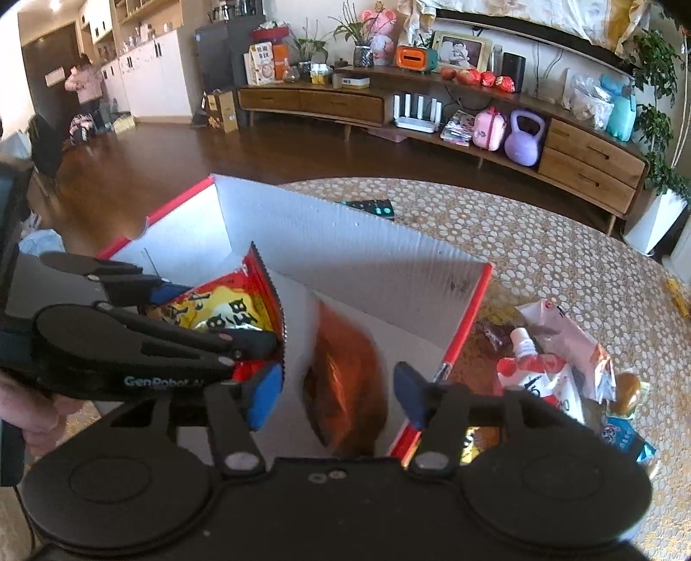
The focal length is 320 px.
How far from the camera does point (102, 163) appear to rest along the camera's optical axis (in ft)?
7.138

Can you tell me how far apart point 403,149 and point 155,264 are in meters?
1.709

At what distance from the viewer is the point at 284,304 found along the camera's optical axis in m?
0.318

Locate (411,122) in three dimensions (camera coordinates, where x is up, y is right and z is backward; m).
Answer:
(0.926, 0.396, -1.542)

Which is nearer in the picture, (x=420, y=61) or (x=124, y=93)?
(x=420, y=61)

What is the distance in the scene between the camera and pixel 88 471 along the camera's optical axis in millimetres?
42

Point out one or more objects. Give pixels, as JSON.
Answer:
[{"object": "brown snack bag", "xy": [345, 380]}, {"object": "dark remote control", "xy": [372, 206]}]

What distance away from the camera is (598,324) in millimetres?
281

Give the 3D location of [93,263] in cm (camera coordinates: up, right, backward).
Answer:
(1.9, -15.6, -16.2)

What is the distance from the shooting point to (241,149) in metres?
1.872

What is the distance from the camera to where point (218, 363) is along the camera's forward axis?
0.427 ft

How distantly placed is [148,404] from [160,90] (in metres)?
3.493

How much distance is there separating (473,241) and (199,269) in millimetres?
333

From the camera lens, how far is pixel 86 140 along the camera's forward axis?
114.44 inches

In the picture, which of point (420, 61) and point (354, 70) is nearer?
point (420, 61)

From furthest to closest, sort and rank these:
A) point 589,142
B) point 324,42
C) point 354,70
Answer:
point 324,42
point 354,70
point 589,142

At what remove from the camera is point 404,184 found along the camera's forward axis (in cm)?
47.6

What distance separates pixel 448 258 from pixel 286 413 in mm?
169
